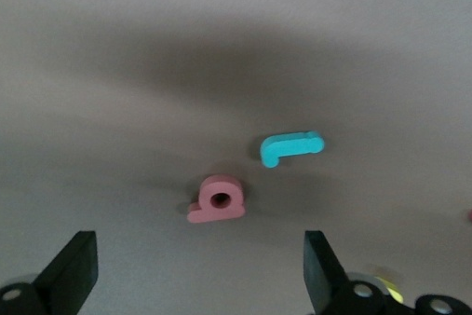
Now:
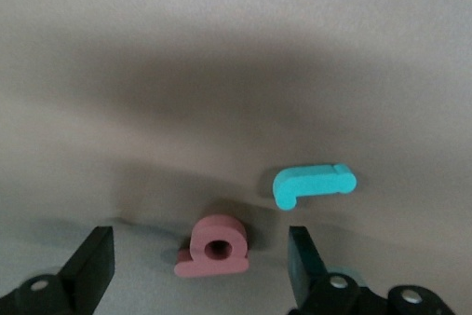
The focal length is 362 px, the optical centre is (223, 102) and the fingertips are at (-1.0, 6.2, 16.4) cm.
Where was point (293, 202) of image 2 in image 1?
[276, 161]
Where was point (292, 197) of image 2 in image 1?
[275, 157]
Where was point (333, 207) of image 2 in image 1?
[308, 164]
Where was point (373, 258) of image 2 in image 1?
[341, 203]
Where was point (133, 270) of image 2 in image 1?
[154, 219]
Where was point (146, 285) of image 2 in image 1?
[166, 231]
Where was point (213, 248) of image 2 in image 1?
[216, 199]
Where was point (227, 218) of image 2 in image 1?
[226, 176]
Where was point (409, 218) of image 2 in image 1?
[367, 171]
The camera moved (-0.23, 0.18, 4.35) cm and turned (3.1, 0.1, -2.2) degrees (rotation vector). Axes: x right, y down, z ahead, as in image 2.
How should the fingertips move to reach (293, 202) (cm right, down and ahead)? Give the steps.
In image 1: (276, 161)
Lens distortion: small
Corrected for the turn = (276, 161) rotated by (-3.1, -0.1, 2.2) degrees = (273, 183)
Disparity in x = 273 - 293 = -20 px
Pixels from centre = 273 - 223 = 50 px
Depth = (focal length * move right - pixels from centre * move ahead) / disparity = (362 * (-0.23) - 50 * 4.35) / (-20) = (-83.26 - 217.5) / (-20) = -300.76 / (-20) = 15.0 cm
Right of the camera = (x - centre x) * depth / focal length = (293 - 223) * 15.0 / 362 = 2.9 cm
Down from the camera = (y - centre y) * depth / focal length = (202 - 102) * 15.0 / 362 = 4.1 cm
Offset = (right, down, depth) - fingertips = (2.9, 4.1, 15.0) - (-1.0, 6.2, 16.4) = (3.9, -2.1, -1.4) cm
Between the fingers? no
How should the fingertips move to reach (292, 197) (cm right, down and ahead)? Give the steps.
In image 1: (275, 157)
Lens distortion: small
Corrected for the turn = (275, 157) rotated by (-3.1, -0.1, 2.2) degrees = (272, 179)
Disparity in x = 272 - 292 = -20 px
Pixels from centre = 272 - 223 = 49 px
Depth = (focal length * move right - pixels from centre * move ahead) / disparity = (362 * (-0.23) - 49 * 4.35) / (-20) = (-83.26 - 213.15) / (-20) = -296.41 / (-20) = 14.8 cm
Right of the camera = (x - centre x) * depth / focal length = (292 - 223) * 14.8 / 362 = 2.8 cm
Down from the camera = (y - centre y) * depth / focal length = (197 - 102) * 14.8 / 362 = 3.9 cm
Offset = (right, down, depth) - fingertips = (2.8, 3.9, 14.8) - (-1.0, 6.2, 16.4) = (3.8, -2.3, -1.6) cm
Between the fingers? no
